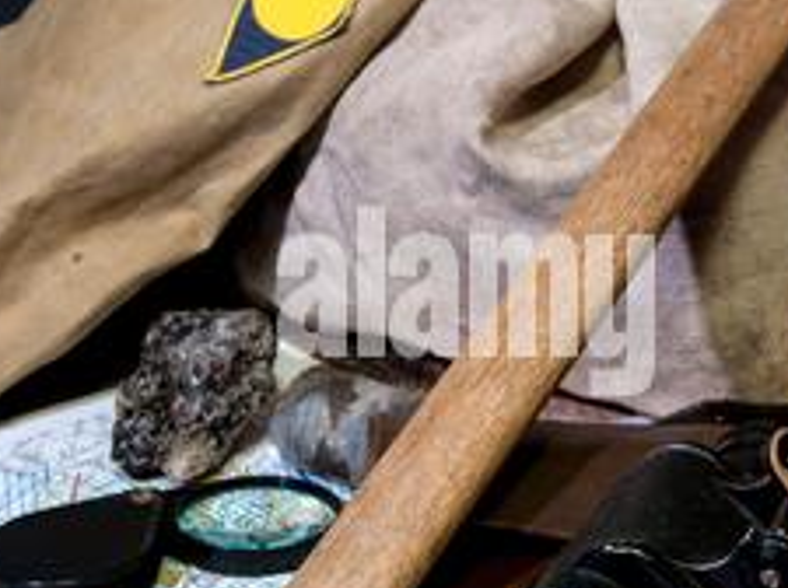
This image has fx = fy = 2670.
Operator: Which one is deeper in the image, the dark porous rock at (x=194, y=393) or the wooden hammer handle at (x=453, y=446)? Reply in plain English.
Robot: I think the dark porous rock.
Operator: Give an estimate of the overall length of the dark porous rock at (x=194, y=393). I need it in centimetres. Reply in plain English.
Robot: 7.0 centimeters.
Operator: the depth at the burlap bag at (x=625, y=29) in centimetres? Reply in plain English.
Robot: About 91.9 centimeters from the camera.
